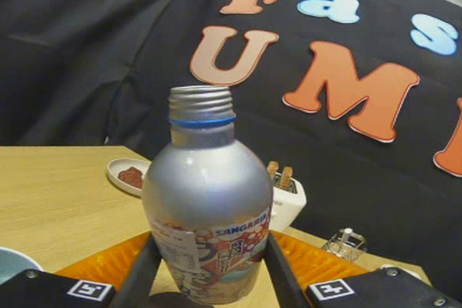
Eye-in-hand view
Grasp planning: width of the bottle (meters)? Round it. 0.06
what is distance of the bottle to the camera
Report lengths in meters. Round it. 0.10
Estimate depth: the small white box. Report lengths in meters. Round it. 0.42
